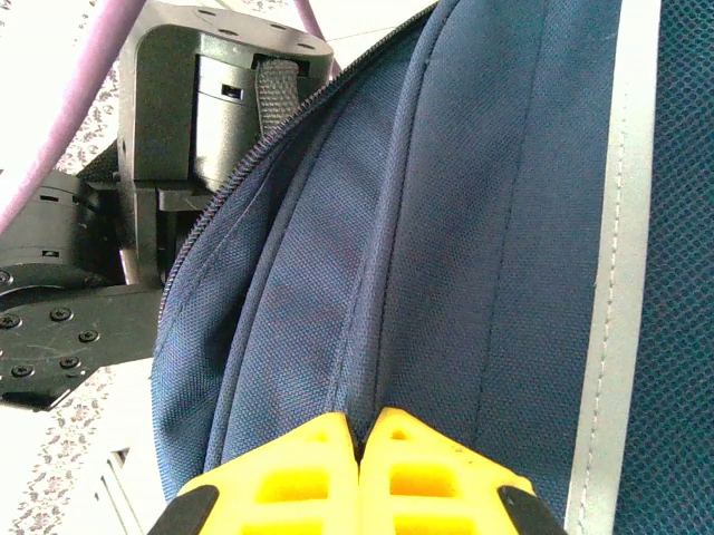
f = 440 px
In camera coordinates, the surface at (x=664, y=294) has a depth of 10.6 centimetres.
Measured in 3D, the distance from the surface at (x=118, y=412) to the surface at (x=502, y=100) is 78.2 centimetres.
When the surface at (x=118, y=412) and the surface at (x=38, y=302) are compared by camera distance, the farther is the surface at (x=118, y=412).
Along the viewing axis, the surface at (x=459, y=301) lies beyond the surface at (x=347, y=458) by 4.5 centimetres.
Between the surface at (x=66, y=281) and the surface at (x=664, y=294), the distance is 17.2 centimetres.
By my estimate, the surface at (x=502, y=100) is 12.7 centimetres from the camera.
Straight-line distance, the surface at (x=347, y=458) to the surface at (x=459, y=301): 5.8 centimetres.
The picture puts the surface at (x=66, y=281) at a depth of 14.0 centimetres.
